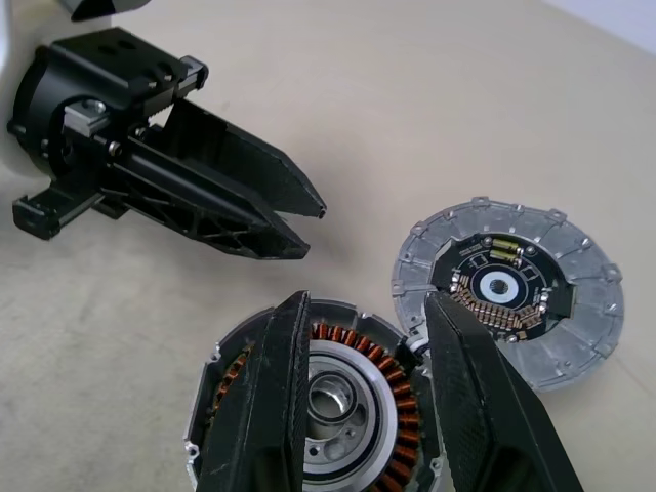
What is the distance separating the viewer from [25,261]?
0.694 feet

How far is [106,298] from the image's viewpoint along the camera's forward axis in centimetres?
20.2

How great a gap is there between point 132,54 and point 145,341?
0.399ft

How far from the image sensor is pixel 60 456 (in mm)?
156

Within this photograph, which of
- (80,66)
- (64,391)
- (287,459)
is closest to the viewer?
(287,459)

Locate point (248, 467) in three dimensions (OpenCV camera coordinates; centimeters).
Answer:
(-1.0, 3.1, 5.6)

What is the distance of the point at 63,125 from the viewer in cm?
12.7

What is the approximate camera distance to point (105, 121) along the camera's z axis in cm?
12.7

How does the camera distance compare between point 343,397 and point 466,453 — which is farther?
point 343,397

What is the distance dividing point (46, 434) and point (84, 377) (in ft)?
0.079

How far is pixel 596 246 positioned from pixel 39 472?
0.791 feet

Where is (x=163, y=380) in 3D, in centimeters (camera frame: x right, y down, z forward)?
(-6.9, 5.8, 17.6)

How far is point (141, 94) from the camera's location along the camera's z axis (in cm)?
13.4

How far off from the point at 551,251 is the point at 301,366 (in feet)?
0.477

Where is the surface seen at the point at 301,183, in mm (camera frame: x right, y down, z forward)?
(-9, -26, 169)

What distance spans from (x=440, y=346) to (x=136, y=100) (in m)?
0.119

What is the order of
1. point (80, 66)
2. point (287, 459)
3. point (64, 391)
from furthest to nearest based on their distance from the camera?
point (64, 391)
point (80, 66)
point (287, 459)

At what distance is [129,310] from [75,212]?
0.088 m

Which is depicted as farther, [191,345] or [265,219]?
[191,345]

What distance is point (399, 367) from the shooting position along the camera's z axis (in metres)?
0.165

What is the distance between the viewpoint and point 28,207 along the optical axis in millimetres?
116

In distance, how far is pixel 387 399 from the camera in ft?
0.500

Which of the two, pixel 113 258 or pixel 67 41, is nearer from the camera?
pixel 67 41
